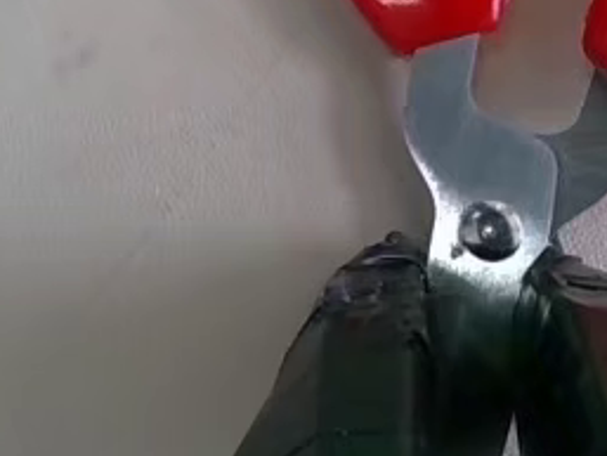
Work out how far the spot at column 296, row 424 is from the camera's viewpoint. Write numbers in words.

three inches

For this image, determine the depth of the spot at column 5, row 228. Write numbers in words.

four inches

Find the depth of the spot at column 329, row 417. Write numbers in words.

three inches

